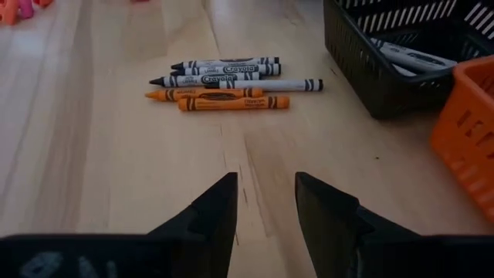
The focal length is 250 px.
<question>Which vertical edge of the frame is the closest one to the orange tray near <461, 138>, right or left?</question>
<answer>right</answer>
<question>If this photo were printed as a transparency, would the orange tray near <461, 138> appear on the right or left when viewed face-up?</question>
<answer>right</answer>
